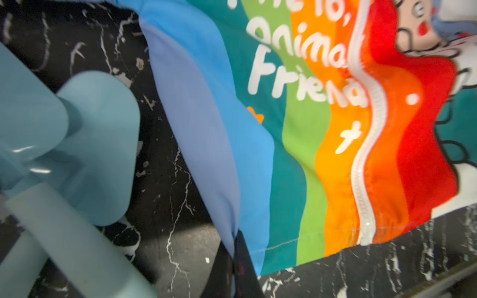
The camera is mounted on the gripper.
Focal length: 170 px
(1) In which direction and by how much should the end effector translate sideways to align with the zipper seen at 365,153 (millimeters)? Tell me briefly.
Solution: Approximately 124 mm right.
(2) How far away does the zipper seen at 365,153 sit from the point where this was shot (millimeters)? Tell me briefly.
Solution: About 157 mm.
(3) how much up/down does the arm need to go, in the end effector's frame, to face the zipper seen at 365,153 straight on
(Unit: millimeters) Tell me briefly.
Solution: Offset is 11 mm up.
